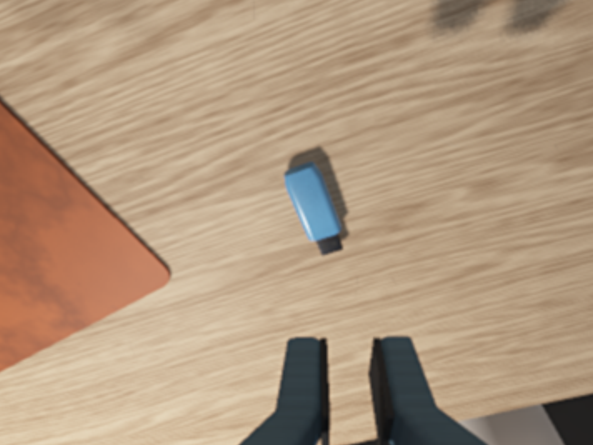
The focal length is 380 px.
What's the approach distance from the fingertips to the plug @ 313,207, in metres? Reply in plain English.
The forward offset of the plug @ 313,207 from the gripper's fingertips along the approach axis is 0.086 metres.
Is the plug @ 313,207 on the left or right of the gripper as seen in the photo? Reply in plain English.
Relative to the end effector, the plug @ 313,207 falls on the left.
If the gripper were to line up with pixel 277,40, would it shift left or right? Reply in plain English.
Measured against the claw, pixel 277,40 lies left.
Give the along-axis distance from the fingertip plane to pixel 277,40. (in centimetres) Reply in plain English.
For the fingertips to be even with pixel 277,40, the arm must advance 9.9 centimetres.
